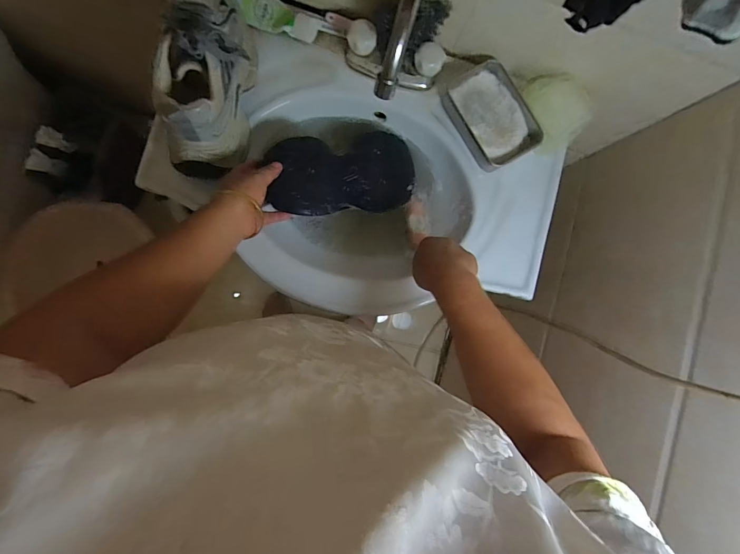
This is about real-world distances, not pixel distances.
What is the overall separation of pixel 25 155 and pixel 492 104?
1108 mm

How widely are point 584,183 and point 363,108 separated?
0.468 metres

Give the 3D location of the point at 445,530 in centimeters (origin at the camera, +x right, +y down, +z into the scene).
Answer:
(3.1, 10.4, 15.5)

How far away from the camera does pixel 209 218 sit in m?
0.385

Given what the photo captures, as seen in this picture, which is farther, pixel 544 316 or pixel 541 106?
pixel 544 316

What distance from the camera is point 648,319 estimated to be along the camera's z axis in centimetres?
53.6

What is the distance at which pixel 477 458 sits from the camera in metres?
0.192

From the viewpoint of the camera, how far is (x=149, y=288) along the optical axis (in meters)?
0.308

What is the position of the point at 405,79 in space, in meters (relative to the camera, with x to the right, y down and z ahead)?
(0.052, -0.289, 0.550)

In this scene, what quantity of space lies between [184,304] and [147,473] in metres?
0.238

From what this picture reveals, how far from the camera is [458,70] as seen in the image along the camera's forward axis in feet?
1.821

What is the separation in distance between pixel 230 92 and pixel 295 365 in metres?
0.396

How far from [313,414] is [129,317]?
0.184 m

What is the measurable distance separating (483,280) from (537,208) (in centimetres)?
14.3

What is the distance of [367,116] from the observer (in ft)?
1.952

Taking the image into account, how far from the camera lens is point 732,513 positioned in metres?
0.377

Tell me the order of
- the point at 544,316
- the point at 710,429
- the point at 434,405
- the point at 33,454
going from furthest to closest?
the point at 544,316
the point at 710,429
the point at 434,405
the point at 33,454

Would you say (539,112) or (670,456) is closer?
(670,456)

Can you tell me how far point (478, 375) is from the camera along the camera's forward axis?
0.356 m

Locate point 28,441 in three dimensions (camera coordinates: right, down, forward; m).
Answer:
(-0.115, 0.055, 0.127)

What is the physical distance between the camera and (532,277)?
22.48 inches

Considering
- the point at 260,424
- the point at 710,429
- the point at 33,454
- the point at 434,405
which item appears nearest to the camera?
the point at 33,454

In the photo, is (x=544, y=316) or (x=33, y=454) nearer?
(x=33, y=454)
